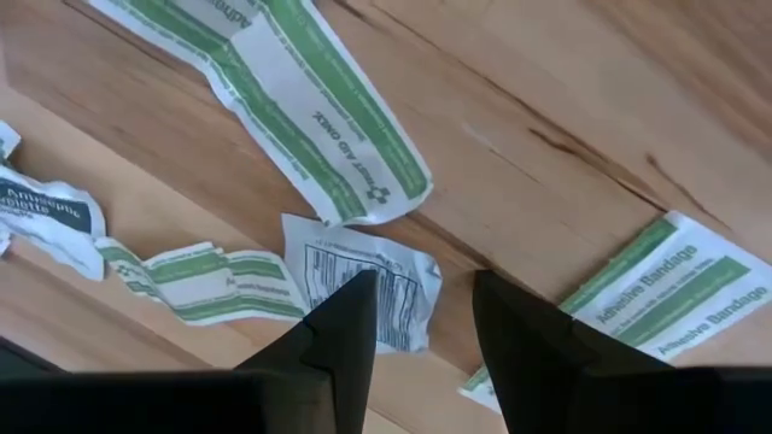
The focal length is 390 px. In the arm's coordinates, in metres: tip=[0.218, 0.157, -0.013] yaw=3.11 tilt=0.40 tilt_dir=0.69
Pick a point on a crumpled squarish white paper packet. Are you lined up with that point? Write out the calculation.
Crumpled squarish white paper packet: at (404, 283)
Going straight down, the gripper lands at: (432, 285)
Offset right in the picture ≈ -0.007 m
Offset up in the picture ≈ 0.000 m
Picture right, in the arm's axes = (cos(yaw), sin(yaw)) = (cos(3.11), sin(3.11)) = (-1.000, 0.032)
Picture up, in the arm's axes = (-sin(yaw), cos(yaw)) = (-0.032, -1.000)
Move = offset right · picture right + offset up · picture up = -0.007 · (-1.000, 0.032) + 0.000 · (-0.032, -1.000) = (0.007, 0.000) m
Target = tip + move = (0.218, 0.157) + (0.007, 0.000) = (0.225, 0.157) m
Length of the move = √(0.007² + 0.000²) = 0.007 m
Lined up (within 0.02 m)? 0.007 < 0.02, so yes
